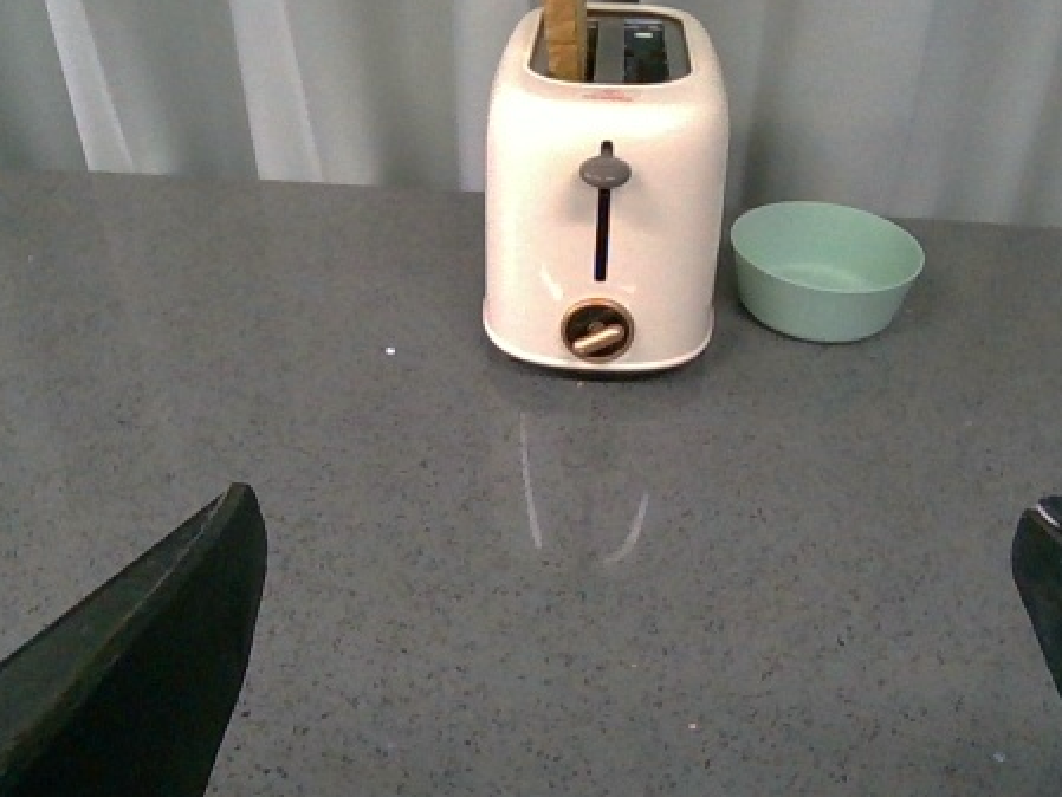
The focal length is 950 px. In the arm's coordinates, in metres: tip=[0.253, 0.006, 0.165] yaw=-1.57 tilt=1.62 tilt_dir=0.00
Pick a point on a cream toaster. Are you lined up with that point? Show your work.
Cream toaster: pixel (609, 164)
Where the gripper would land, going straight down: below the image
Offset right in the image ≈ 0.024 m
Offset up in the image ≈ 0.356 m
Image right, in the arm's axes = (cos(yaw), sin(yaw)) = (cos(-1.57), sin(-1.57)) = (0.001, -1.000)
Image up, in the arm's axes = (-sin(yaw), cos(yaw)) = (1.000, 0.001)
Move = offset right × image right + offset up × image up = 0.024 × (0.001, -1.000) + 0.356 × (1.000, 0.001) = (0.356, -0.024) m
Target = tip + move = (0.253, 0.006) + (0.356, -0.024) = (0.609, -0.018) m
Length of the move = √(0.356² + (-0.024)²) = 0.357 m
Lined up (within 0.02 m)? 0.357 ≥ 0.02, so no
